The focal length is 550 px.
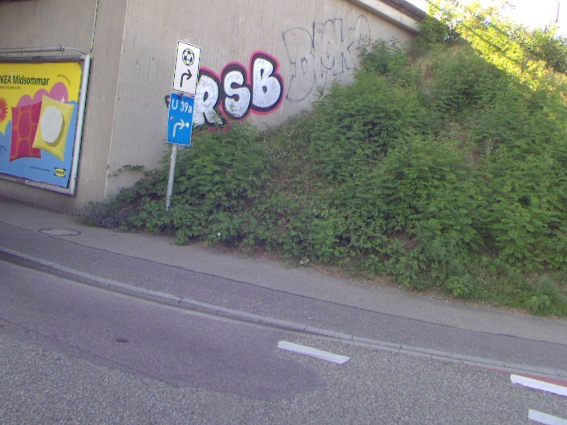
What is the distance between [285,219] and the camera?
9.86 meters

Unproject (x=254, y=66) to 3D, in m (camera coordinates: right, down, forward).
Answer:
(-0.68, -3.30, 12.81)

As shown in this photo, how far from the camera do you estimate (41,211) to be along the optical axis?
11.1m

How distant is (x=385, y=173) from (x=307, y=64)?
5879 millimetres

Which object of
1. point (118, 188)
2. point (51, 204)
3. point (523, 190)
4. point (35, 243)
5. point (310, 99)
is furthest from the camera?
point (310, 99)

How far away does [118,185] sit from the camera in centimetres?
1073

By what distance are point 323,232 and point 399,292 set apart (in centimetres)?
154

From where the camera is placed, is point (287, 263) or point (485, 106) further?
point (485, 106)

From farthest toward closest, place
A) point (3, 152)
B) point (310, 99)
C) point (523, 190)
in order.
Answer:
point (310, 99) > point (3, 152) > point (523, 190)

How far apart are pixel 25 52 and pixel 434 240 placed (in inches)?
347

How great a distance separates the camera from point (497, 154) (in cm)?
1036

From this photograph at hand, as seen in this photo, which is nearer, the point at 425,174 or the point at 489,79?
the point at 425,174

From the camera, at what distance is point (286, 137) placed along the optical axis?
495 inches

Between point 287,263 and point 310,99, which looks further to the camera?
point 310,99

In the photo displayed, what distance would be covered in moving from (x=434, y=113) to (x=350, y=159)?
8.74ft

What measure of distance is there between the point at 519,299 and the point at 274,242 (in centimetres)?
367

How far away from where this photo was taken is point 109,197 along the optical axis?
1056 centimetres

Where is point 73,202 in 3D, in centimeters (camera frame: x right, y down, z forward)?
(-429, -20, 1112)

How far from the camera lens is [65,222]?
10159 millimetres

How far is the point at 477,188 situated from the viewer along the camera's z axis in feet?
29.3

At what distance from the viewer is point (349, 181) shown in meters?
9.69

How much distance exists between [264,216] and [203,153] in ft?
7.32

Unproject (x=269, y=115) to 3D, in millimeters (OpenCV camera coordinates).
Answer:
(-351, -2305, 13466)
